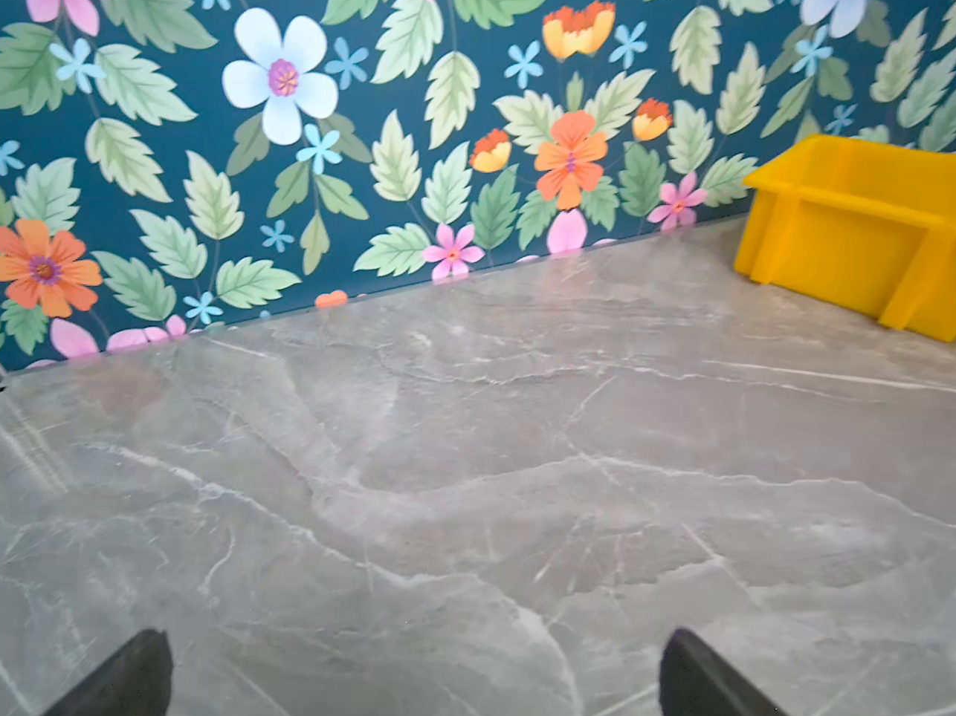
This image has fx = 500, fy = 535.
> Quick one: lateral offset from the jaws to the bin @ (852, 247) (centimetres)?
Right 31.6 centimetres.
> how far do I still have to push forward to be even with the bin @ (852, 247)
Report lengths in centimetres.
29.3 centimetres.
